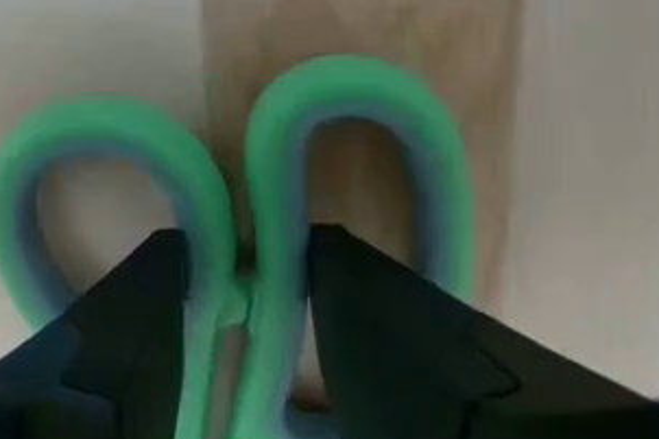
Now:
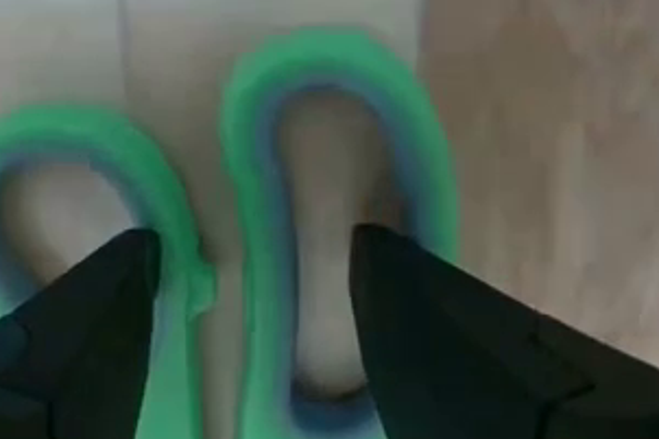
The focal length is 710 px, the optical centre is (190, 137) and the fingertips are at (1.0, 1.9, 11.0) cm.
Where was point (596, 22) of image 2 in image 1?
[366, 1]
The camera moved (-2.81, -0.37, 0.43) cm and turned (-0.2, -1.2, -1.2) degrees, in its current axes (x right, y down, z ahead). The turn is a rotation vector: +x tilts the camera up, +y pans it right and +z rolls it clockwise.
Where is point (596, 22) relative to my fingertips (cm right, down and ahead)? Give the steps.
Same point in image 1: (366, 1)
Lens distortion: small
Without the rotation = (366, 1) rotated by (0.2, 1.2, 1.2) degrees = (385, 2)
Parallax in x = 385 − 596 = -211 px
Pixels from centre = 385 − 190 = 195 px
Depth = (focal length × move right − pixels from centre × move ahead) / parallax = (710 × (-2.81) − 195 × 0.43) / (-211) = (-1995.1 − 83.85) / (-211) = -2078.95 / (-211) = 9.9 cm
Right of the camera = (x − centre x) × depth / focal length = (596 − 190) × 9.9 / 710 = 5.7 cm
Down from the camera = (y − centre y) × depth / focal length = (22 − 137) × 9.9 / 710 = -1.6 cm
From the fingertips = (right, down, depth) − fingertips = (5.7, -1.6, 9.9) − (1.0, 1.9, 11.0) = (4.7, -3.5, -1.1) cm
Between the fingers? no
